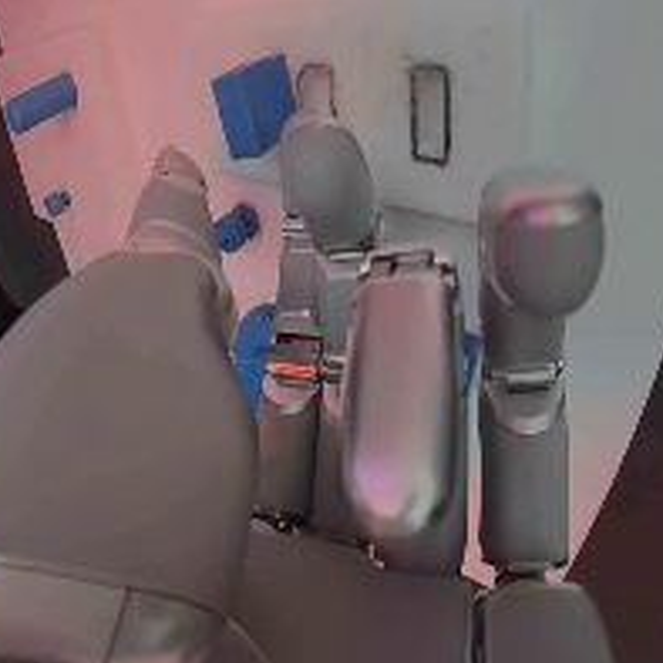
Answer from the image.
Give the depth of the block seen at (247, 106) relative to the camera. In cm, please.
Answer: 12.8 centimeters or so.
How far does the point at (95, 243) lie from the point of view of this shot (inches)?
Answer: About 10.4 inches.
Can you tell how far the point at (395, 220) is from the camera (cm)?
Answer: Close to 15.2 centimeters.
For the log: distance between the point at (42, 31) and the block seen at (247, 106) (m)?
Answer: Around 0.176 meters.
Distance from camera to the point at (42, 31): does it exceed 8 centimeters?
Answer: Yep
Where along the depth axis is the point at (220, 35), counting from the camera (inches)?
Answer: Close to 5.7 inches.
